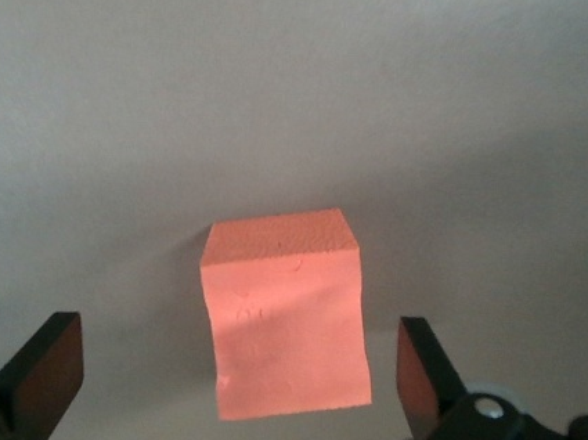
L/R of the orange block w.r.t. gripper: Right
forward TCP travel left to the orange block: 3.1 centimetres
